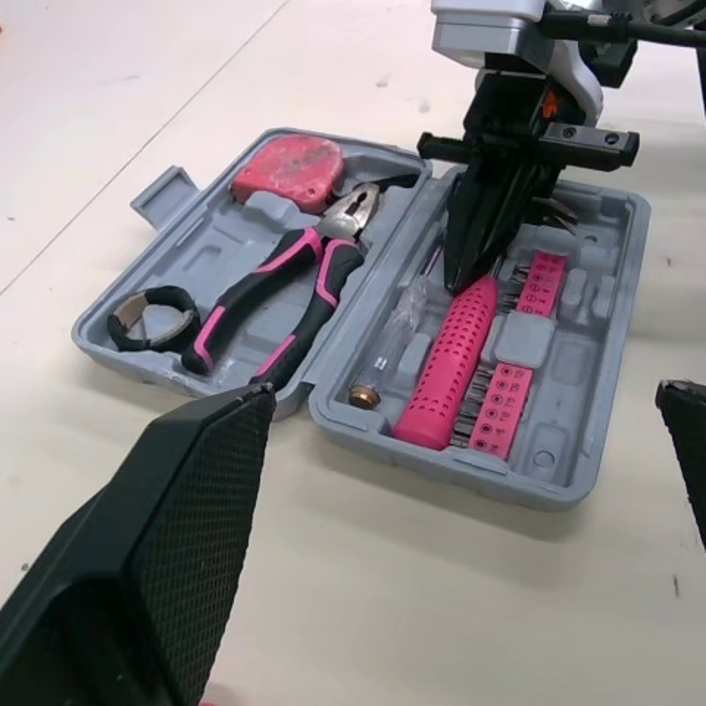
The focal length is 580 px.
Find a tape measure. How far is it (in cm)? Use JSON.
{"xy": [290, 163], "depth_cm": 35.4}
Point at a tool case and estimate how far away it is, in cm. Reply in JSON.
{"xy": [565, 487], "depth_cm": 22.1}
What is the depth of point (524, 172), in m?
0.28
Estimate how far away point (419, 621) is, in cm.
20.4
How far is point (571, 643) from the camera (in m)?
0.20
